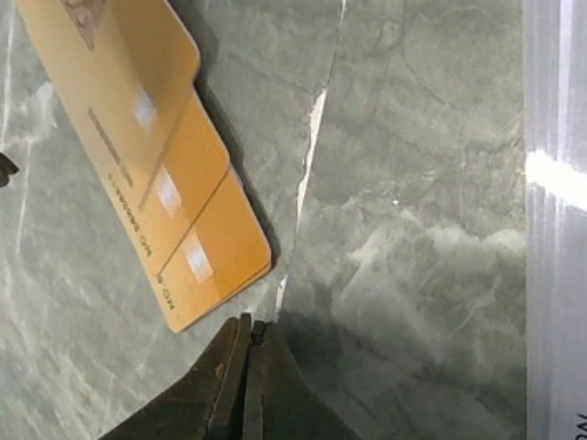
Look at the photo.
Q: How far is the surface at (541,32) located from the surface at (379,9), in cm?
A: about 2.8 centimetres
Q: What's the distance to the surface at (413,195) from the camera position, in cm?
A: about 11.3 centimetres
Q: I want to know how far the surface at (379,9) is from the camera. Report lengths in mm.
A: about 109 millimetres
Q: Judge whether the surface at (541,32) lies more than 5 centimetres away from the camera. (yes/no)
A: yes
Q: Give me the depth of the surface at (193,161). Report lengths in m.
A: about 0.154 metres
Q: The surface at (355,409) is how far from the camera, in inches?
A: about 5.4 inches
